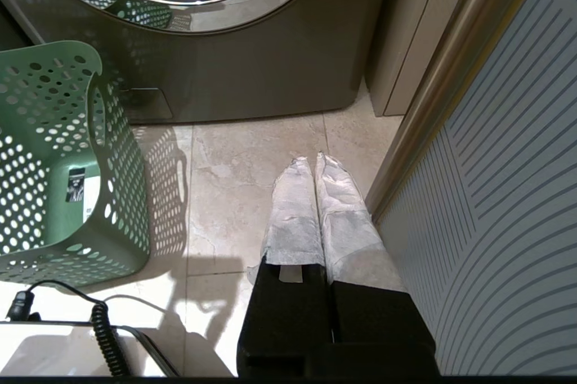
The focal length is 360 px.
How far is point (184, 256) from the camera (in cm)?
77.2
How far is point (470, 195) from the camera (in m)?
0.340
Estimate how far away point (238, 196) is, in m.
0.834
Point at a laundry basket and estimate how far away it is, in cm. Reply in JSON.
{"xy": [6, 148], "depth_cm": 71.5}
